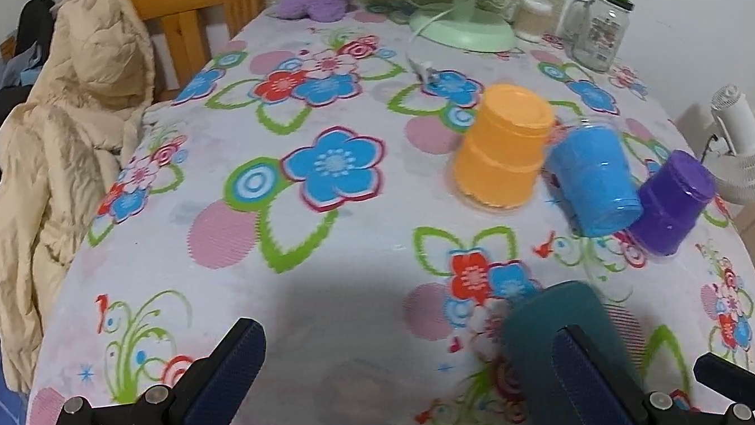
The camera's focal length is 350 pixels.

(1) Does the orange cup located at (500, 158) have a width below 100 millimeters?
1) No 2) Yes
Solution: 2)
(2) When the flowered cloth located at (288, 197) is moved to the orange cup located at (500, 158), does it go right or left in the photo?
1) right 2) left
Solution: 1)
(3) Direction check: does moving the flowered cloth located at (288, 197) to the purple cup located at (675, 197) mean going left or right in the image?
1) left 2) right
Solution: 2)
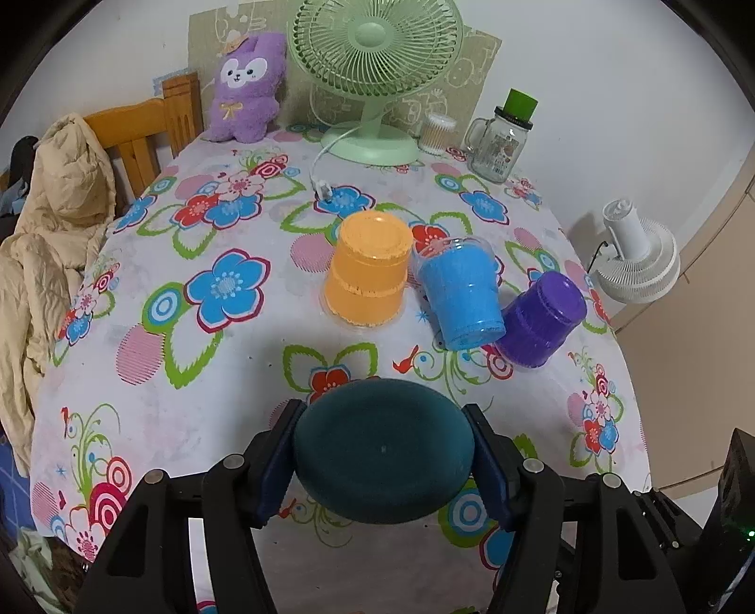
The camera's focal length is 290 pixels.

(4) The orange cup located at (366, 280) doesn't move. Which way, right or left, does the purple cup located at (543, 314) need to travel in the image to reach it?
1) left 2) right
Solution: 1)
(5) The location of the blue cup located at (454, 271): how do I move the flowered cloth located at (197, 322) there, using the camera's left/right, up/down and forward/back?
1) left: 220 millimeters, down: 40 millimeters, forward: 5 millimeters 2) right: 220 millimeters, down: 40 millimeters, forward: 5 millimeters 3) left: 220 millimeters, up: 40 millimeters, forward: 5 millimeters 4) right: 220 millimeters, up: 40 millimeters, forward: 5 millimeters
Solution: 4)
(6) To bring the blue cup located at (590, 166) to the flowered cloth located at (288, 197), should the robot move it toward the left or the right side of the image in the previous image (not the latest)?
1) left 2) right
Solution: 1)
